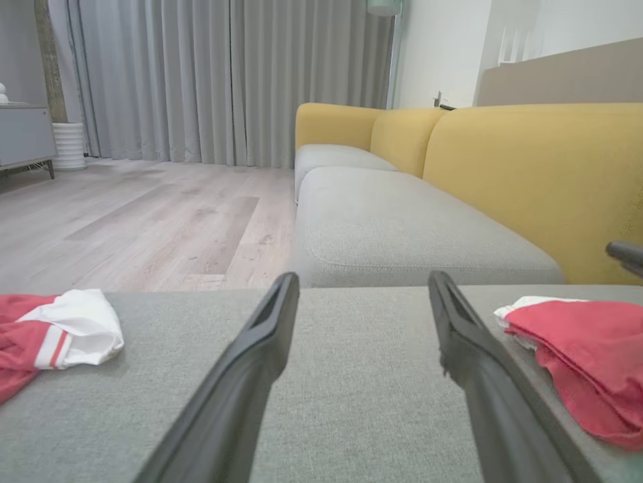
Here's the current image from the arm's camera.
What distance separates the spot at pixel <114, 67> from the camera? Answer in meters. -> 3.279
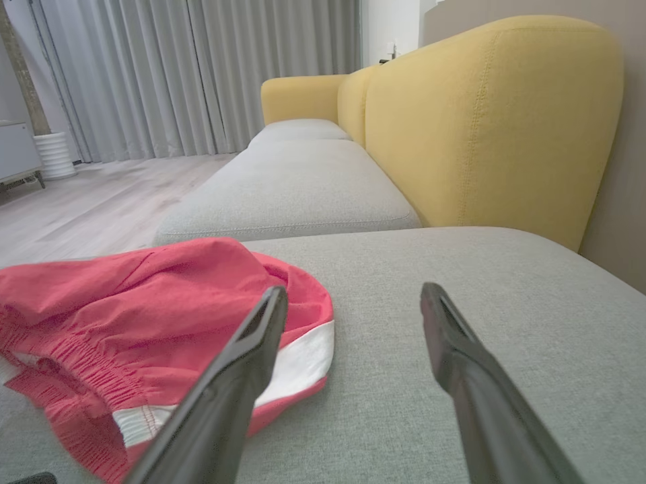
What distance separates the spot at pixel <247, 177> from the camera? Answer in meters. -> 0.887
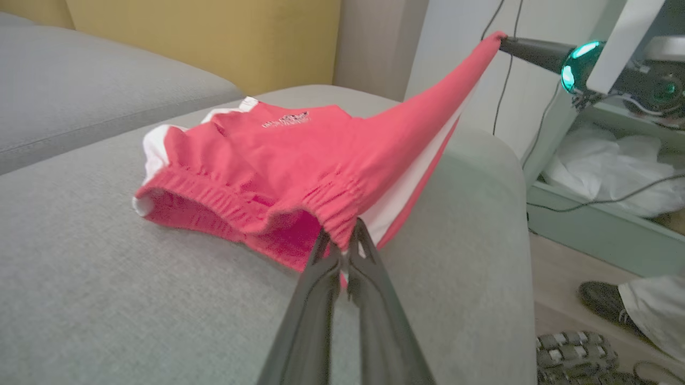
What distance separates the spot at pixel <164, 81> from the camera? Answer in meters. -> 0.571
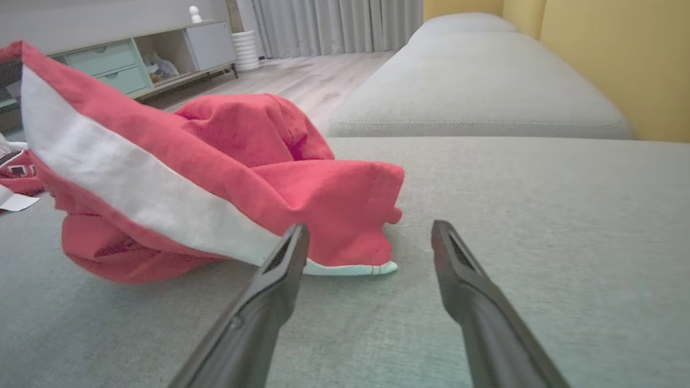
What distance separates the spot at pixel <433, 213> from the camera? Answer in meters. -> 0.232
